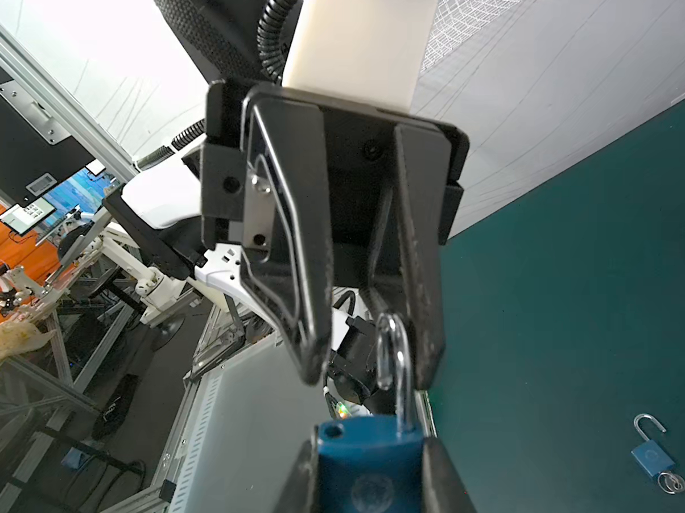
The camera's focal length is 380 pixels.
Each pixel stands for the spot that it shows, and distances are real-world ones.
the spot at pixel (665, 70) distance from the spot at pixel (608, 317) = 47 centimeters
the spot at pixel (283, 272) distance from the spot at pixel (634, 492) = 40 centimeters
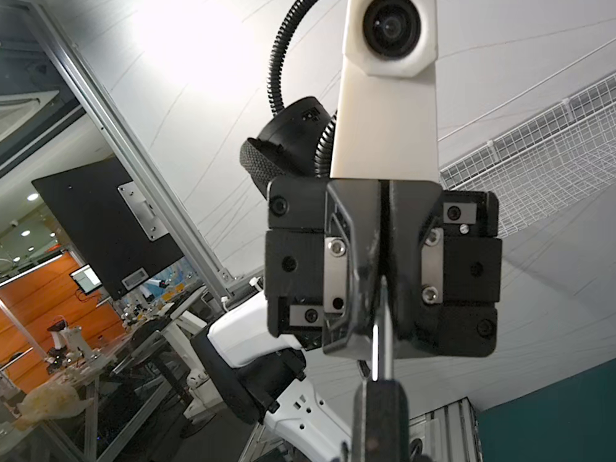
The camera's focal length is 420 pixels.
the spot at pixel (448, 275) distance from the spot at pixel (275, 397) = 38 centimeters
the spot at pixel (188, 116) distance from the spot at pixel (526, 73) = 54 centimeters
